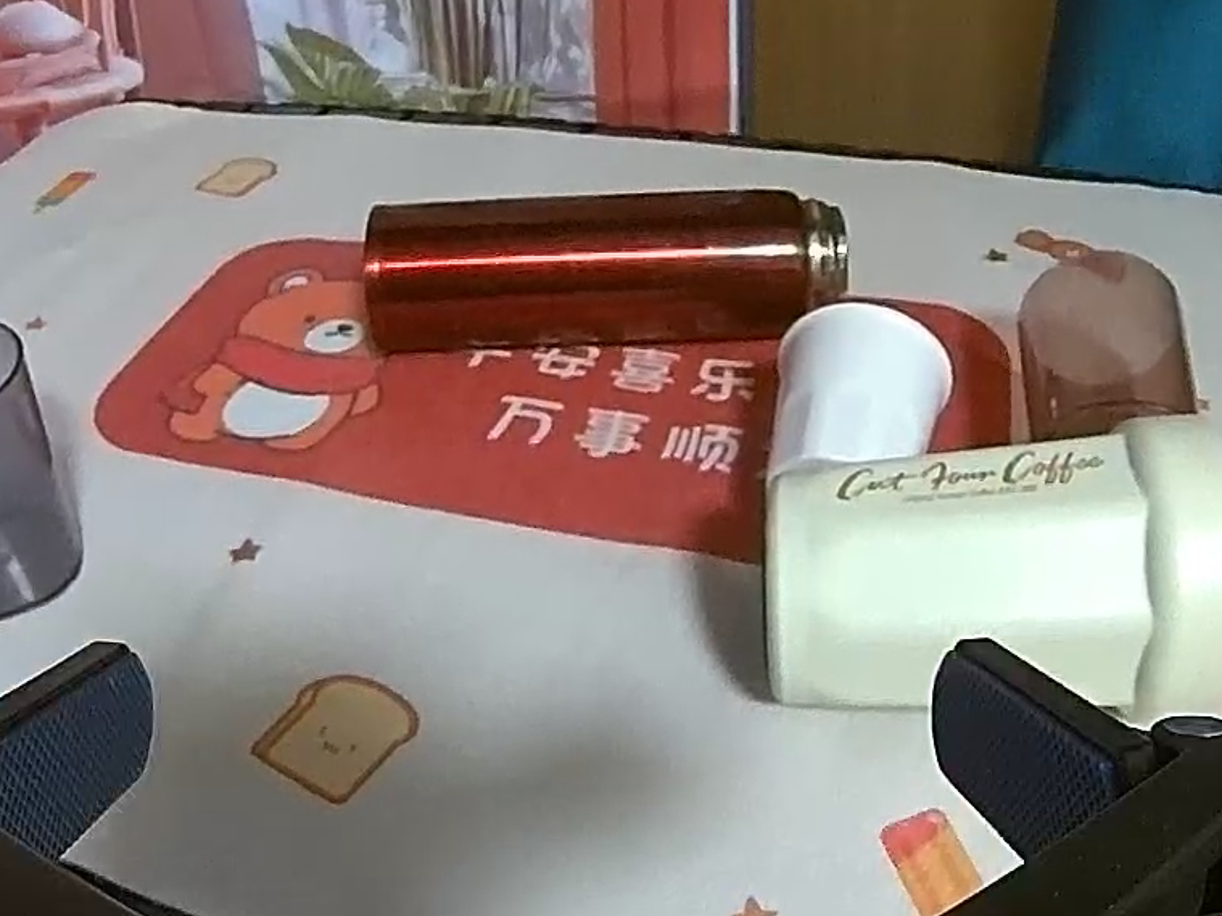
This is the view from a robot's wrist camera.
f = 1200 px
**Question:** What's the biggest dimension of the red metal tumbler near (x=559, y=269) (metres)?
**Answer:** 0.202 m

**Question:** The red metal tumbler near (x=559, y=269) width (metres)?
**Answer:** 0.063 m

**Question:** For the log: distance between the red metal tumbler near (x=559, y=269) and the small white cup near (x=862, y=371) (metres)?
**Answer:** 0.144 m

**Question:** closer to camera: the red metal tumbler near (x=559, y=269) or the small white cup near (x=862, y=371)?
**Answer:** the small white cup

